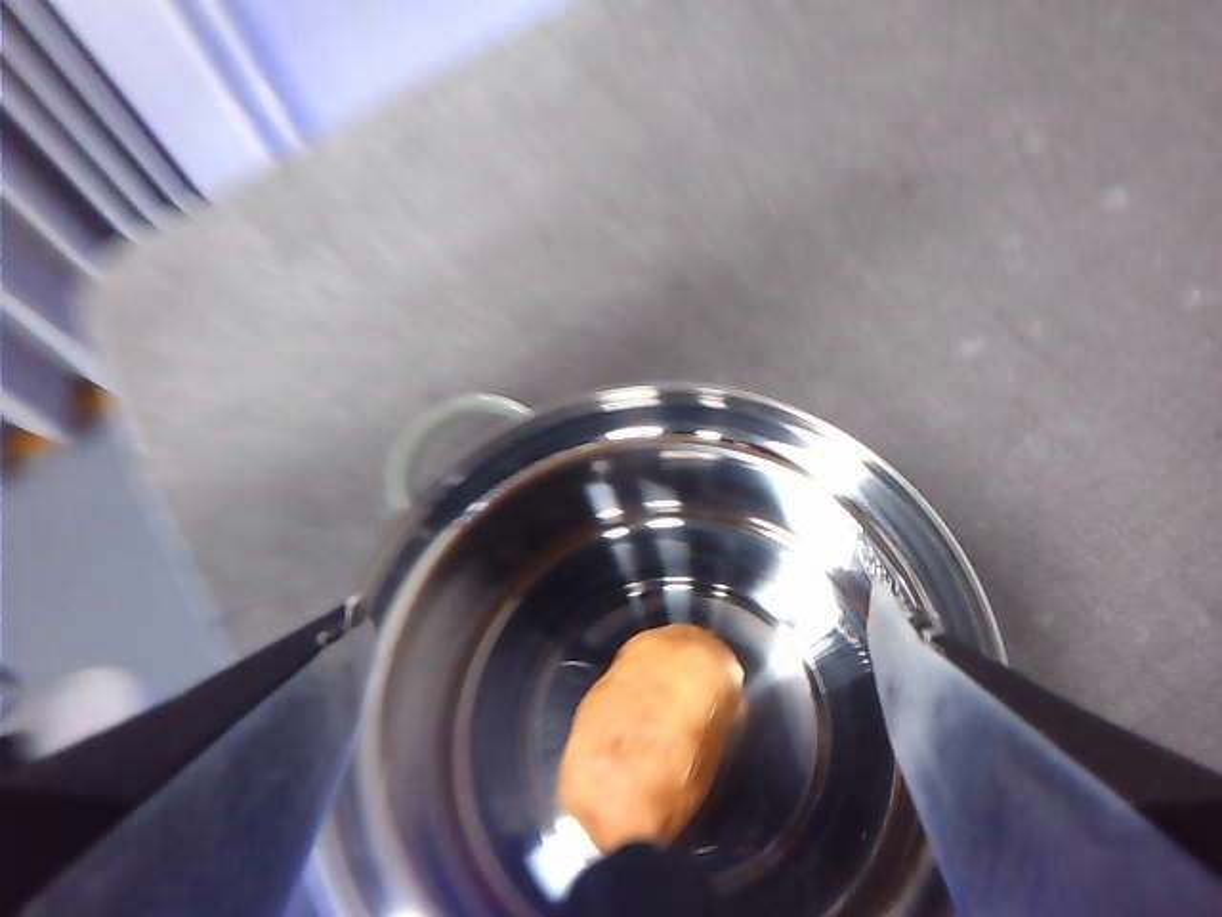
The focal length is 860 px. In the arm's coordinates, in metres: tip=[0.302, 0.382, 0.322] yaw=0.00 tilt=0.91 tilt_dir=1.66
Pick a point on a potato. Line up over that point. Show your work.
Potato: pixel (650, 736)
Where the gripper would land: (685, 822)
Offset right in the picture ≈ -0.011 m
Offset up in the picture ≈ 0.027 m
Picture right, in the arm's axes = (cos(yaw), sin(yaw)) = (cos(0.00), sin(0.00)) = (1.000, 0.000)
Picture up, in the arm's axes = (-sin(yaw), cos(yaw)) = (0.000, 1.000)
Move = offset right × picture right + offset up × picture up = -0.011 × (1.000, 0.000) + 0.027 × (0.000, 1.000) = (-0.011, 0.027) m
Target = tip + move = (0.302, 0.382) + (-0.011, 0.027) = (0.291, 0.409) m
Length of the move = √((-0.011)² + 0.027²) = 0.029 m
Already lined up (within 0.02 m)? 0.029 ≥ 0.02, so no
